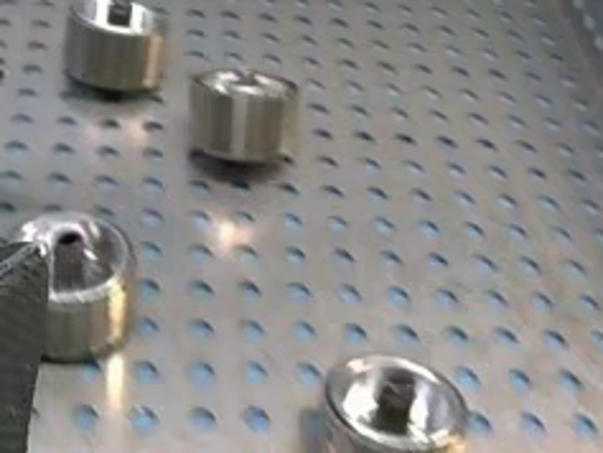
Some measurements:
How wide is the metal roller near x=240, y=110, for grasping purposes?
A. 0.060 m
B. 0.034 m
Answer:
B
